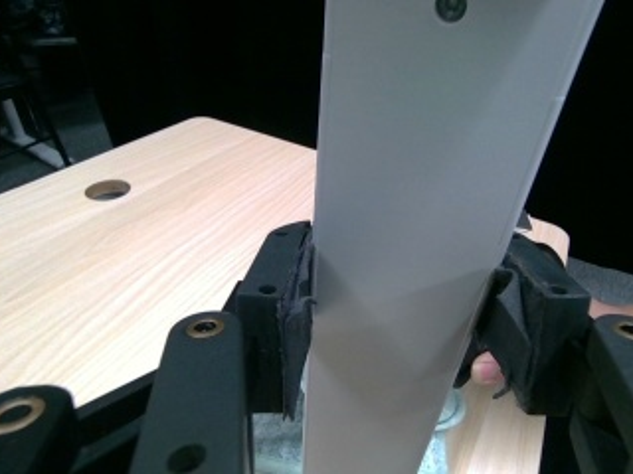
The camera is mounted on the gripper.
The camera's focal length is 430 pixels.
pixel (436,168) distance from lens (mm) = 78
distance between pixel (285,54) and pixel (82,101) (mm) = 1580
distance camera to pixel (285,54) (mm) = 1349
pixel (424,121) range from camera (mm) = 73
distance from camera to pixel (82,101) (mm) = 2417
